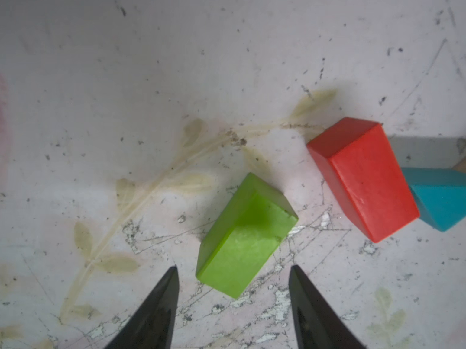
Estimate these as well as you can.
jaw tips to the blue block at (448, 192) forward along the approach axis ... 2.9 cm
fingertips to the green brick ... right: 1.1 cm, up: 1.3 cm, forward: 2.1 cm
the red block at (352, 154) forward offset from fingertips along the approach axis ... 3.0 cm
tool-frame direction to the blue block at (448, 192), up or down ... up
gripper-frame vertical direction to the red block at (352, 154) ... up
